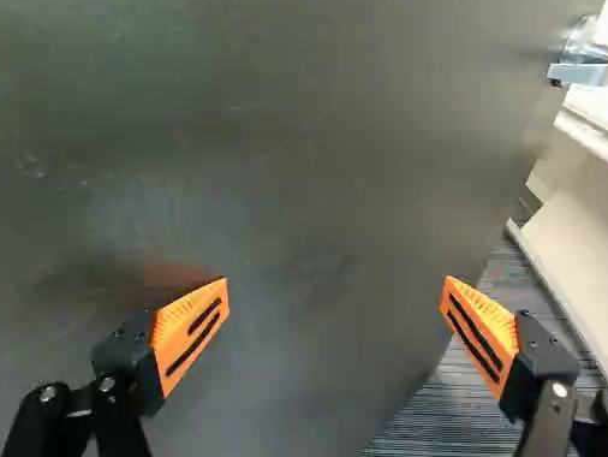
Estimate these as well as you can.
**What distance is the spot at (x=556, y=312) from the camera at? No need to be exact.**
Around 110cm.

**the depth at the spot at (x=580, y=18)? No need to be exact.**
30cm from the camera.

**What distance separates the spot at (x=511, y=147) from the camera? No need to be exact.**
Approximately 36cm.

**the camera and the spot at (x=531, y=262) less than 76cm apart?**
no

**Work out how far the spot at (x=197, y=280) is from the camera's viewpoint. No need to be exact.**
The depth is 18cm.

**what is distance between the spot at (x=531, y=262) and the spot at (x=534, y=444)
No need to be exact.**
Around 150cm, point to point.

